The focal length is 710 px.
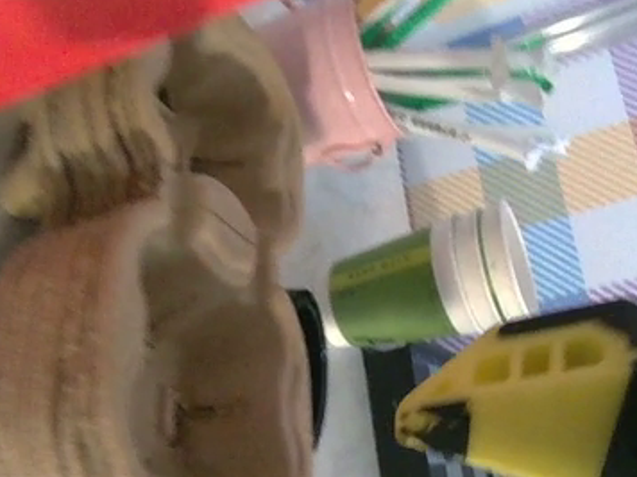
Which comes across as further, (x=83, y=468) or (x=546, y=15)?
(x=546, y=15)

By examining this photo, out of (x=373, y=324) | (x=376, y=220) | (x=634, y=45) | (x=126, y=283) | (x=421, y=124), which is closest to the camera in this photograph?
(x=126, y=283)

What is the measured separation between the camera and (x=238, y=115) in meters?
0.312

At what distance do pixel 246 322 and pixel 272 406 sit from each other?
0.113 feet

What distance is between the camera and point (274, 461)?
0.244 meters

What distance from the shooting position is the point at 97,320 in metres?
0.184

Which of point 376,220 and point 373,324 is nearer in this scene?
point 373,324

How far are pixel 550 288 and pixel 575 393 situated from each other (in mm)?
623

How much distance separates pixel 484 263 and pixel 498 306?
0.030m

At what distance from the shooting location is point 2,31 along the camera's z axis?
163 millimetres

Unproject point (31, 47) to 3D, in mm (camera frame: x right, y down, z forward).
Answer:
(-67, -44, 171)

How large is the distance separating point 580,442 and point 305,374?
0.116 m

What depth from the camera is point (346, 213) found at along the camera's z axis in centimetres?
61.0

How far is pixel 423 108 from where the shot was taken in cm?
38.9

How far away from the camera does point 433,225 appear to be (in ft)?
1.573

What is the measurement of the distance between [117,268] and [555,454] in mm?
128

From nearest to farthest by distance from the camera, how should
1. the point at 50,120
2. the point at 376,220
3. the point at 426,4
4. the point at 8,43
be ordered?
the point at 8,43, the point at 50,120, the point at 426,4, the point at 376,220

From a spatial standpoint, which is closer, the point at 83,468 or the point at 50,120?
the point at 83,468

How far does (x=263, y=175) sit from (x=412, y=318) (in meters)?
0.207

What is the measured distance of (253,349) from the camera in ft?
0.869

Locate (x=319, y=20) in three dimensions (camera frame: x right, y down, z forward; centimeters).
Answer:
(0.1, -11.6, 38.2)

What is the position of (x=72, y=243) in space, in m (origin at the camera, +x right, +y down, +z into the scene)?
(-0.070, 0.002, 0.207)

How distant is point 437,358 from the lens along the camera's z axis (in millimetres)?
594
